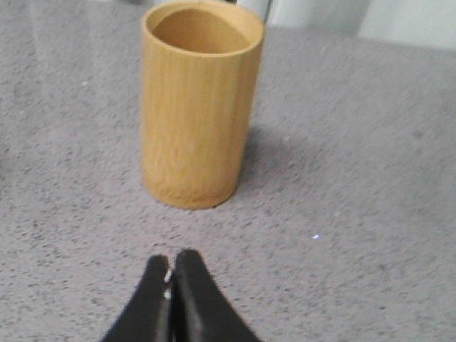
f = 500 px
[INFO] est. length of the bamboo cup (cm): 14.6
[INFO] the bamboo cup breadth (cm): 7.2
